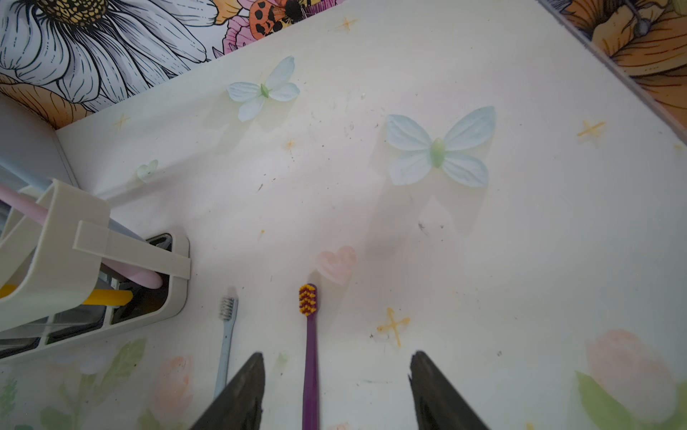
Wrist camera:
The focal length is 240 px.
Q1. Tell me the distance from the viewpoint to the toothbrush at (308, 290).
A1. Approx. 0.204 m

Q2. how much left or right till im lined up with the toothbrush at (308, 290)
A2. 0.025 m left

